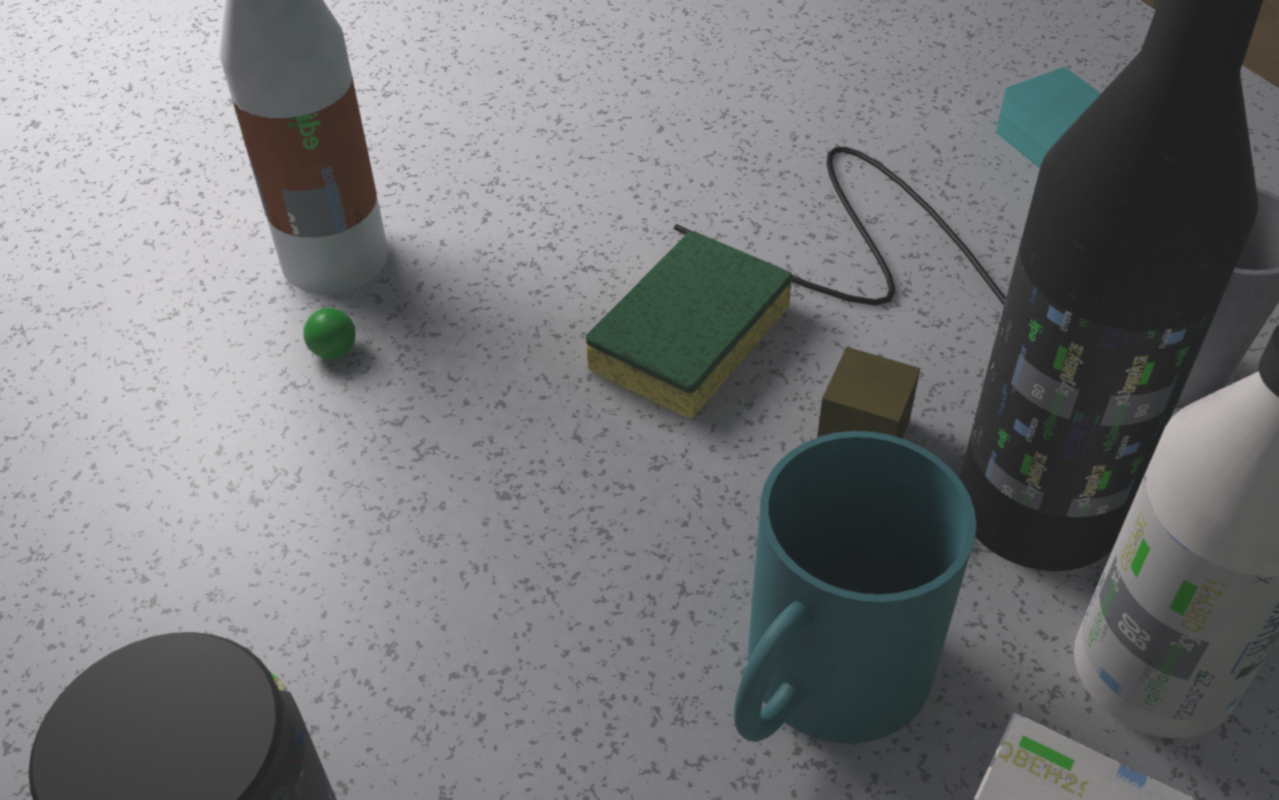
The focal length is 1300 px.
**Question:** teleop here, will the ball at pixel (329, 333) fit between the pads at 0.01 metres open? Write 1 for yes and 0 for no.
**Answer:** 0

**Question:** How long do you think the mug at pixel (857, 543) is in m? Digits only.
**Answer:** 0.127

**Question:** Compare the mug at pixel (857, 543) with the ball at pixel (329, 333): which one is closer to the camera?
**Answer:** mug

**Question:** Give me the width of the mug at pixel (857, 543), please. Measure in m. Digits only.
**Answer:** 0.074

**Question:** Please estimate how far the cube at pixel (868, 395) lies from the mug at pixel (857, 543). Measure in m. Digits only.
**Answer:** 0.084

